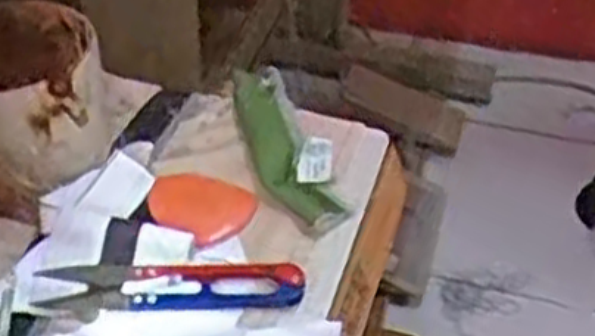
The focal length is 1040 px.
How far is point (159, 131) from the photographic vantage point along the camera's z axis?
1.849ft

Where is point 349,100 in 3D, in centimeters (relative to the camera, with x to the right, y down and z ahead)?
(9.6, -12.3, 189.8)

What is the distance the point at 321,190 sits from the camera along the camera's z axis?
53.1 cm

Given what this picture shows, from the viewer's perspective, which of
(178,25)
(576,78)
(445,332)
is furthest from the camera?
(576,78)

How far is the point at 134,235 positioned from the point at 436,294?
108.8 centimetres

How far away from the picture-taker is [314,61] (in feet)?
6.043

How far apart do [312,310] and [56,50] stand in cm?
19.9

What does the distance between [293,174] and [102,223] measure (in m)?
0.109

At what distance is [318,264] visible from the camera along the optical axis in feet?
1.600

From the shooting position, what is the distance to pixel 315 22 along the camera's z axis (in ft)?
5.777

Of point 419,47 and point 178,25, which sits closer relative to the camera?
point 178,25

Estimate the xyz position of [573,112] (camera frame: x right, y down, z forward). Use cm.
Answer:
(51.0, -10.2, 190.1)

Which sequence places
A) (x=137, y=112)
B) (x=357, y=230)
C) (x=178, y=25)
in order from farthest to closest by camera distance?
(x=178, y=25) → (x=137, y=112) → (x=357, y=230)

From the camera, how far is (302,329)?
1.507 ft

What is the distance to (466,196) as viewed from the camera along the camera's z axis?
167.3cm

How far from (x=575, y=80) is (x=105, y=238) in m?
1.607

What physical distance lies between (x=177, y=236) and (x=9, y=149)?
9.3 centimetres

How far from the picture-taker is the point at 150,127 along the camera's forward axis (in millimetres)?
564

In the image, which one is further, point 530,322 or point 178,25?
point 530,322

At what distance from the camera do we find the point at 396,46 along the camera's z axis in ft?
6.363

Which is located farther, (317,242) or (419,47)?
(419,47)

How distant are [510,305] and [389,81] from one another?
53.7 cm

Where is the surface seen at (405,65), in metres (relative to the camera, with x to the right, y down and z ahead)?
(0.203, -0.191, 1.934)
